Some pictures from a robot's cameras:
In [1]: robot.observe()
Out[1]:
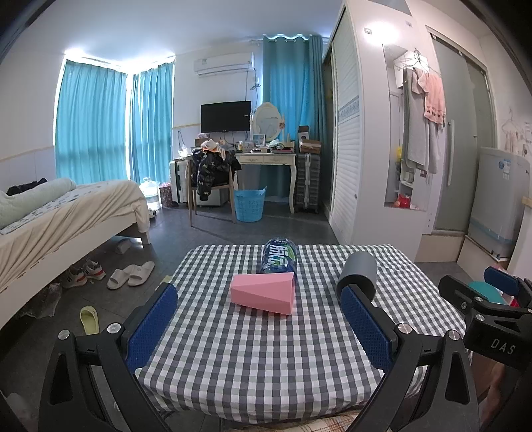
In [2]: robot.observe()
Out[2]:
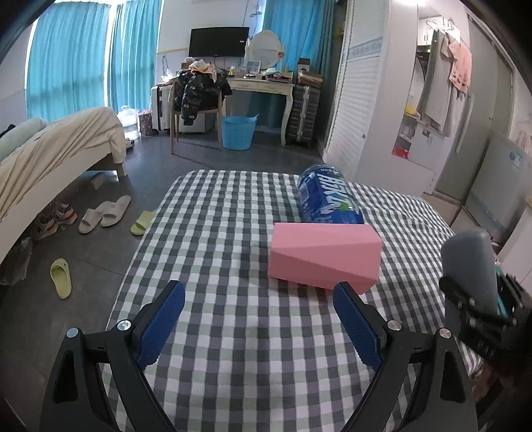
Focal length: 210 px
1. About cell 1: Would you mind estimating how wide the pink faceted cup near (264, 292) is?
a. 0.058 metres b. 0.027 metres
a.
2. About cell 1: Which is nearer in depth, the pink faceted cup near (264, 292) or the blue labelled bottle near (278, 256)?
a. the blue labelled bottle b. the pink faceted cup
b.
